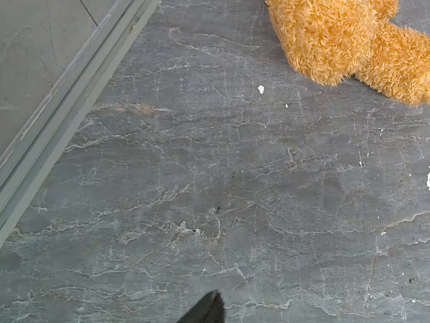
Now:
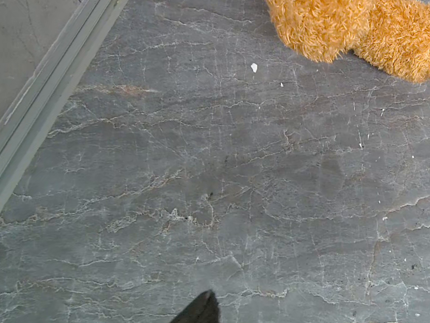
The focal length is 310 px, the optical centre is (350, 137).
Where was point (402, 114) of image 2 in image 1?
[400, 134]
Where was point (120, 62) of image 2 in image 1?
[135, 82]
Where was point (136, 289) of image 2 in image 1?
[144, 299]
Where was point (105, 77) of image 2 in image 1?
[121, 96]
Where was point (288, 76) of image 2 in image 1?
[292, 97]
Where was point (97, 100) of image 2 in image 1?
[112, 118]
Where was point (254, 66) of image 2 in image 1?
[261, 88]
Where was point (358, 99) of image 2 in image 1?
[358, 120]
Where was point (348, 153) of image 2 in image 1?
[348, 171]
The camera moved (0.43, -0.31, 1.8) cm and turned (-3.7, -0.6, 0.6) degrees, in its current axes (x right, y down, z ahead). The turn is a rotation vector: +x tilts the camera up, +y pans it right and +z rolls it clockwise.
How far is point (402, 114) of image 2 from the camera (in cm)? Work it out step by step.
Match in image 1: (400, 134)
Lens distortion: small
Corrected for the turn = (400, 134) rotated by (3.7, 0.6, -0.6) degrees = (403, 113)
Disparity in x = 403 - 402 = 1 px, too small to triangulate
Depth ≈ 32.5 cm
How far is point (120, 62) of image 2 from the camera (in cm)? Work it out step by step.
Match in image 1: (135, 82)
Lens distortion: small, but non-square pixels can throw off triangulation
Depth ≈ 30.7 cm
